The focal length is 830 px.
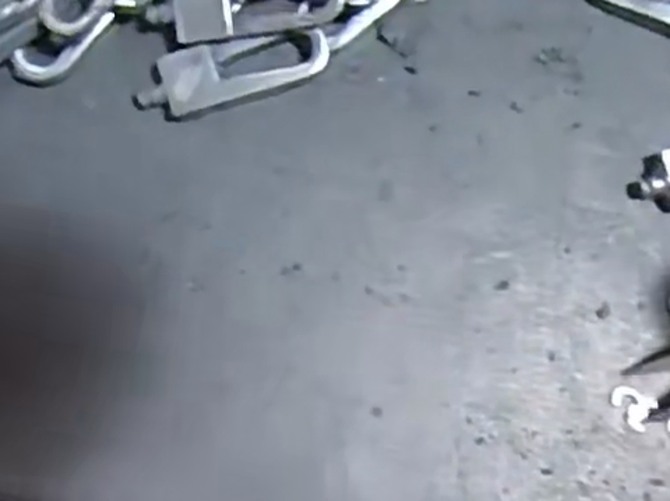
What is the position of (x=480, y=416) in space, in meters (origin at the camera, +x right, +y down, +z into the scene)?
(0.033, 0.037, 0.189)

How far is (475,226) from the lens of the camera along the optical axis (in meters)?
0.20

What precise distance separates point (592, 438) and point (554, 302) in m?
0.03

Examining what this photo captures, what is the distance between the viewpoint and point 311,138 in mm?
196

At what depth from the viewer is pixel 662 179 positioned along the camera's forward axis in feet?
0.64

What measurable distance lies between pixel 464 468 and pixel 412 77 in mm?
91

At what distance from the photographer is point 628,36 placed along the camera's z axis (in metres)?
0.20

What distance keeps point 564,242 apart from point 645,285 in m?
0.02

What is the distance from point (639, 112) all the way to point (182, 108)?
0.359 ft

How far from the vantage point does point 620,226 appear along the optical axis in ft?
0.65

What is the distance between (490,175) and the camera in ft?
0.65

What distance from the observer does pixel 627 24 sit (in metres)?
0.20

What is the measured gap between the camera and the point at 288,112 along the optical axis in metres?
0.20

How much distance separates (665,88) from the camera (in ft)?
0.67

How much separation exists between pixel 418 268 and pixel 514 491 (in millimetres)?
54

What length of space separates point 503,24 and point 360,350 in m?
0.09

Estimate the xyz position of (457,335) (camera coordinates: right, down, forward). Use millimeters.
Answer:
(28, 19, 192)

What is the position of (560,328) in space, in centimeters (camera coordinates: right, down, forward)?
(5.2, 1.8, 19.3)
